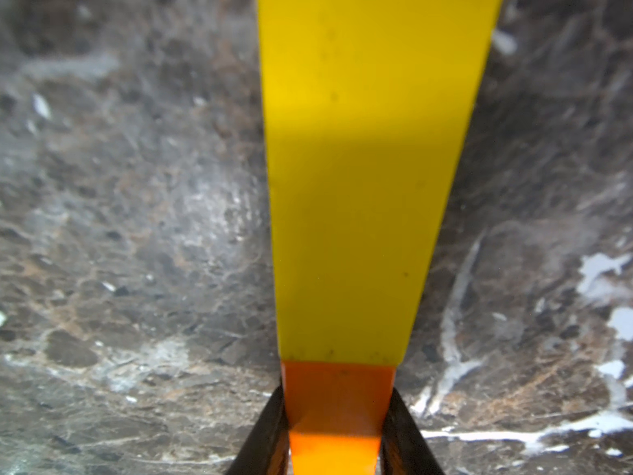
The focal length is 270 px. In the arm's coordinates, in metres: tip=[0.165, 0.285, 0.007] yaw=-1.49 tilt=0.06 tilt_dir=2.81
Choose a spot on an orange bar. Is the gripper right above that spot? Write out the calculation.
Orange bar: pixel (338, 396)
Going straight down, the gripper lands at: (334, 393)
Gap right in the image ≈ 0.001 m
Gap up in the image ≈ 0.020 m
Image right, in the arm's axes = (cos(yaw), sin(yaw)) = (cos(-1.49), sin(-1.49)) = (0.081, -0.997)
Image up, in the arm's axes = (-sin(yaw), cos(yaw)) = (0.997, 0.081)
Move = gap right × image right + gap up × image up = 0.001 × (0.081, -0.997) + 0.020 × (0.997, 0.081) = (0.020, 0.001) m
Target = tip + move = (0.165, 0.285) + (0.020, 0.001) = (0.185, 0.286) m
Distance to move = √(0.020² + 0.001²) = 0.02002 m
Lined up (within 0.02 m)? 0.02002 ≥ 0.02, so no
